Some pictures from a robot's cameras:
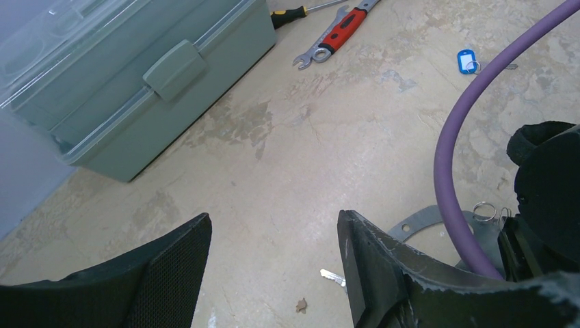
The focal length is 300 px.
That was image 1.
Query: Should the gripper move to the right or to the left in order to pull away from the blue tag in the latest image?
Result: Left
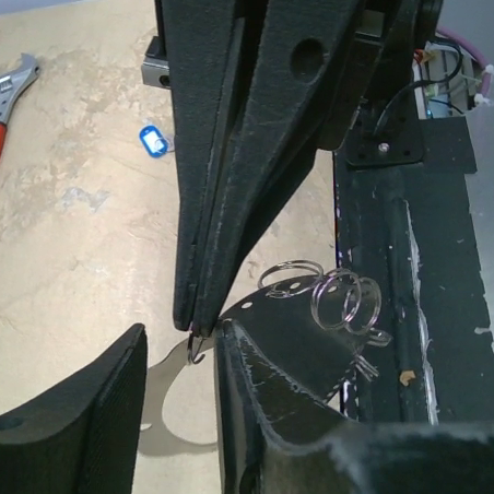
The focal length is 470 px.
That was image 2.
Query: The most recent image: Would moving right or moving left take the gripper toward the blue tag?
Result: Left
